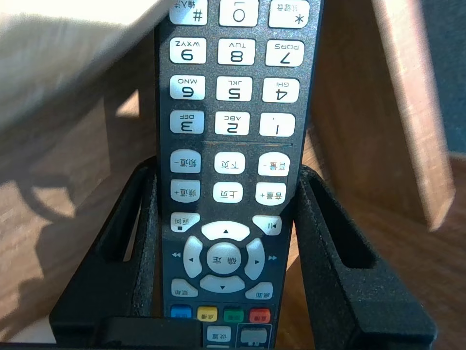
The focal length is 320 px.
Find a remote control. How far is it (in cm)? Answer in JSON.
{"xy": [237, 44], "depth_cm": 8.5}
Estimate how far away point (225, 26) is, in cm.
8.3
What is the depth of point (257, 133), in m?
0.09
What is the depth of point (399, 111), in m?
0.12
